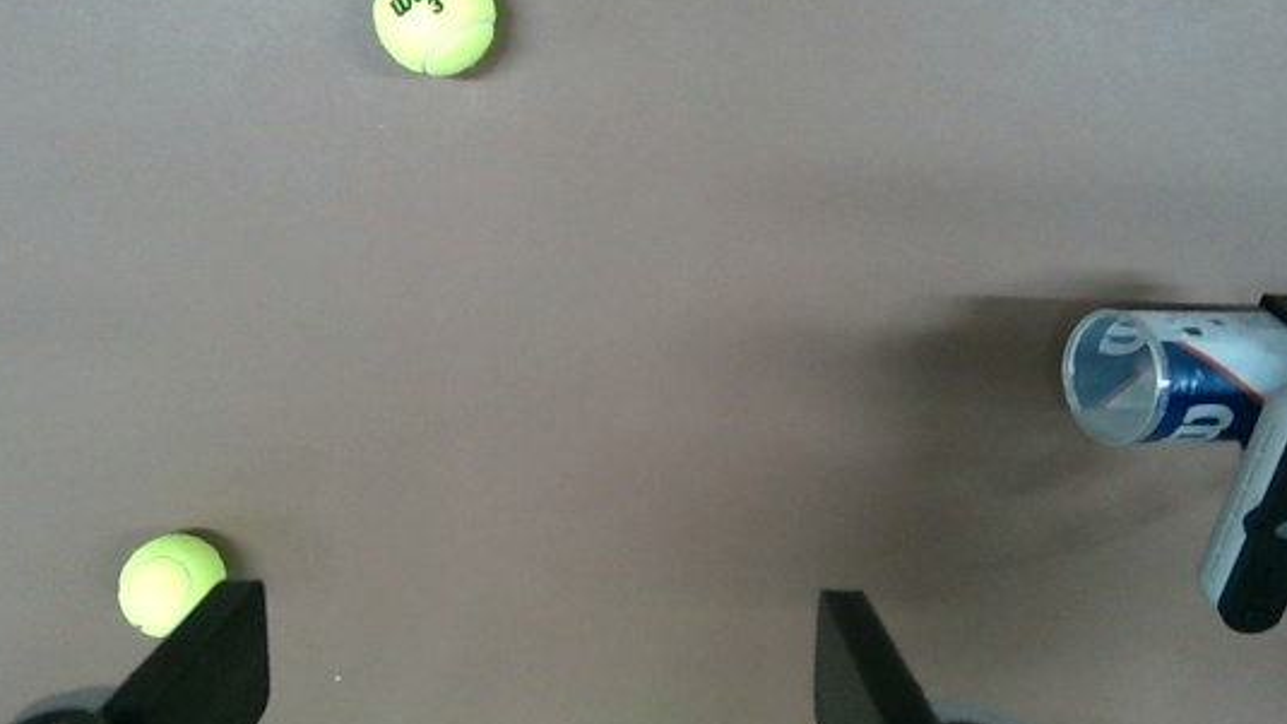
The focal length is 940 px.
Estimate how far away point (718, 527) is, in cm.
64.9
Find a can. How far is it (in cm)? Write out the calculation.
Position in the image: (1184, 376)
Edges: (1182, 311), (1182, 441)
Span in the image = 441 - 311 = 130 px
Actual span ≈ 6.9 cm
Depth = focal length × actual span / span in the image = 940 × 6.9 / 130 = 49.9 cm
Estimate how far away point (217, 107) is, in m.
0.590
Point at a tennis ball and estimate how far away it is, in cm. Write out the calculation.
Position in the image: (436, 15)
Edges: (374, 14), (494, 14)
Span in the image = 494 - 374 = 120 px
Actual span ≈ 6.7 cm
Depth = focal length × actual span / span in the image = 940 × 6.7 / 120 = 52.5 cm
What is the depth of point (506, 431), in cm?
63.6
